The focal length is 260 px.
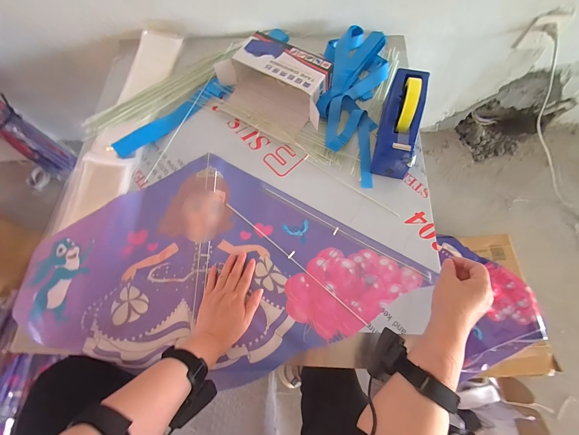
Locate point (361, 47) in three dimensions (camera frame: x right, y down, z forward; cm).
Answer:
(18.4, -43.5, 66.9)

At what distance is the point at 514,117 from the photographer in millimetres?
1172

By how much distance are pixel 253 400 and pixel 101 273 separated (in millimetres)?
604

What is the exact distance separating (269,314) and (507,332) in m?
0.700

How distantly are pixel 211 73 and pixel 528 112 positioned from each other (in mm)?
1204

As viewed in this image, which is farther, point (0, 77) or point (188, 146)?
point (0, 77)

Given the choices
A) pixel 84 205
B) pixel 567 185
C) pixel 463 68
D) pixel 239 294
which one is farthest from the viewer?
pixel 567 185

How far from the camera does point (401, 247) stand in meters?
0.503

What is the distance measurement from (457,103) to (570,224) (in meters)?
0.576

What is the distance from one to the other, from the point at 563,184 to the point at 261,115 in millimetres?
1109

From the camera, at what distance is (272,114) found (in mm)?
615

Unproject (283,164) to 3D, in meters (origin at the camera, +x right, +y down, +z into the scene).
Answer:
(-0.014, -0.118, 0.583)

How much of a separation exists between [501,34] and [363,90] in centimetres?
46.1

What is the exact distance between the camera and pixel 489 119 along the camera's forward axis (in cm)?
110.2

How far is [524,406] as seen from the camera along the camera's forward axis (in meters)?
0.751

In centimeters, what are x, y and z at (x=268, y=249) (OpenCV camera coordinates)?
(-4.2, 6.3, 51.6)

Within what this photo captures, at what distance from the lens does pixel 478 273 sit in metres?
0.387

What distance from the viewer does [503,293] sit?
75.0 centimetres

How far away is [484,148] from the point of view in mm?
1044

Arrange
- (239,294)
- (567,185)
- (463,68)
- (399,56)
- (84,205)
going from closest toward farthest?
1. (239,294)
2. (84,205)
3. (399,56)
4. (463,68)
5. (567,185)

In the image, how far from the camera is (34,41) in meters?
0.916

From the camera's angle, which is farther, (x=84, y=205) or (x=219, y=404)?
(x=219, y=404)

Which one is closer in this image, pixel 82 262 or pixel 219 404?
pixel 82 262
